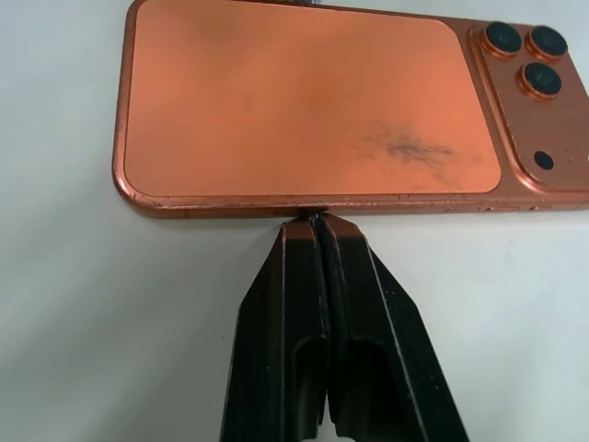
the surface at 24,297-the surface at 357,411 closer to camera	the surface at 357,411
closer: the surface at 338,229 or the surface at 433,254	the surface at 338,229
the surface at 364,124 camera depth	10.5 cm
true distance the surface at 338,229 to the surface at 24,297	7.7 cm
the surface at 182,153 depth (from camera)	9.3 cm
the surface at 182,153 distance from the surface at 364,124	5.2 cm
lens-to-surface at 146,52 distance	9.9 cm
